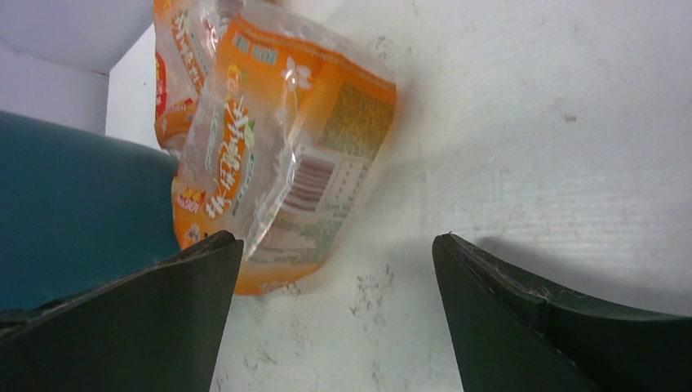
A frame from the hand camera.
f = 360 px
- measured fingertip distance to the teal bin at (87,226): 6.8 inches
